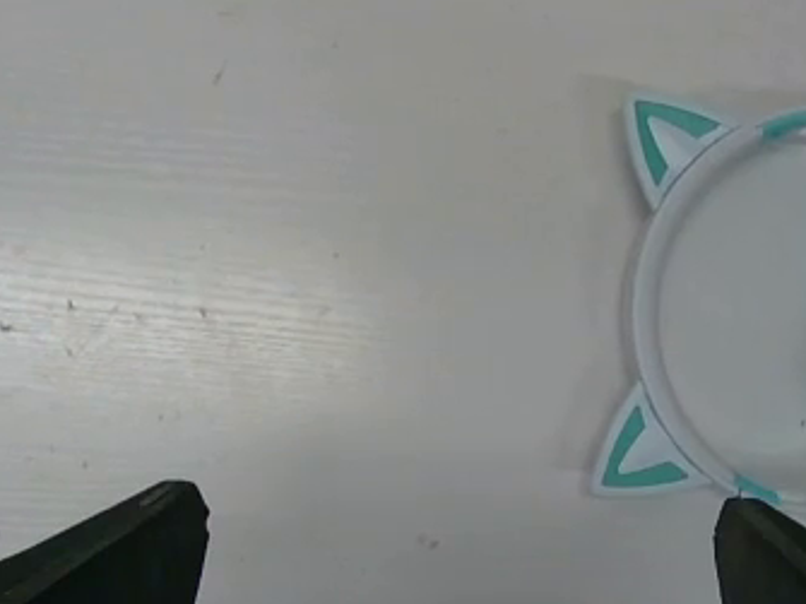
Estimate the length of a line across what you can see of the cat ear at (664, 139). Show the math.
Physical span ≈ 3.6 cm
Edge pixels: (627, 104), (689, 162)
Span in pixels = √((689 − 627)² + (162 − 104)²) = 85 px
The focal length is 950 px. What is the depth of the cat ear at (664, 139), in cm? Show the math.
Depth = focal length × physical span ÷ span in pixels = 950 × 3.6 ÷ 85 = 40.2 cm
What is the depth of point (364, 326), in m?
0.399
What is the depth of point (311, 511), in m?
0.394
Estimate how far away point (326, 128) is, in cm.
39.6
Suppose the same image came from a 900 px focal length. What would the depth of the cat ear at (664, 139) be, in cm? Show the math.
Depth = focal length × physical span ÷ span in pixels = 900 × 3.6 ÷ 85 = 38.1 cm
